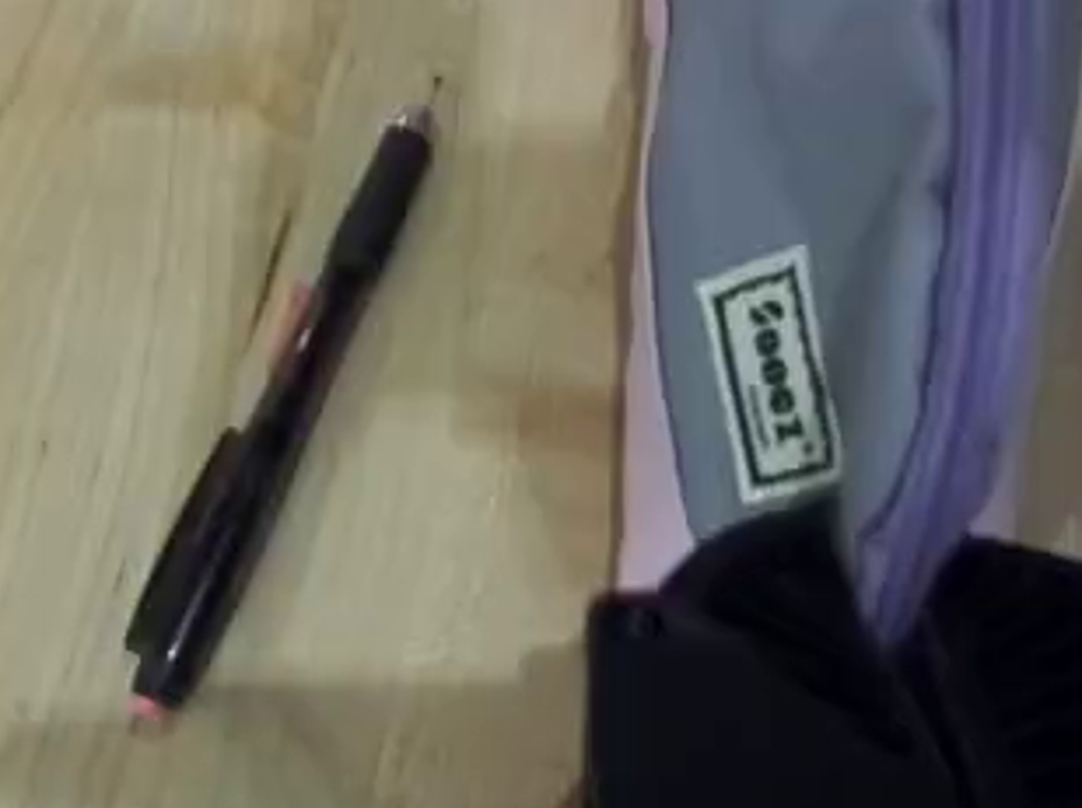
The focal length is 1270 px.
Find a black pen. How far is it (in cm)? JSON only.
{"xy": [278, 424], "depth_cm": 25.0}
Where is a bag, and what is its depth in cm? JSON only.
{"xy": [859, 211], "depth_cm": 18.5}
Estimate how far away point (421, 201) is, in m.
0.274
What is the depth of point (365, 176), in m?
0.268
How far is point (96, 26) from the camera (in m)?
0.282
